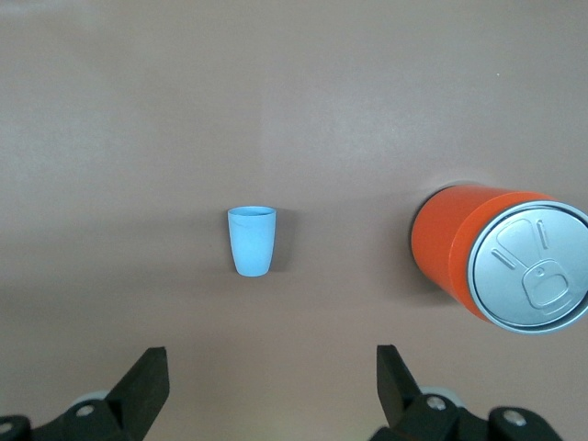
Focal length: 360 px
What distance is the spot at pixel x=512, y=67 from the camera at? Use a full sentence.
=> From the lens, the spot at pixel x=512, y=67 is about 22.2 inches away.
Find the distance between the big orange can @ x=491, y=263 and the camera. Use a full sentence.
=> By my estimate, the big orange can @ x=491, y=263 is 16.4 inches from the camera.
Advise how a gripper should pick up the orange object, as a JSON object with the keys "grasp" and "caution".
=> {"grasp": "close the fingers around opposite sides of the round body", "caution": "avoid catching the pull tab on the lid"}
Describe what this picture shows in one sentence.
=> A small light-blue cup and an orange can with a silvery pull-tab lid are on a plain greyish-beige surface, with two black gripper fingers at the bottom edge.
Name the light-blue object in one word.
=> cup
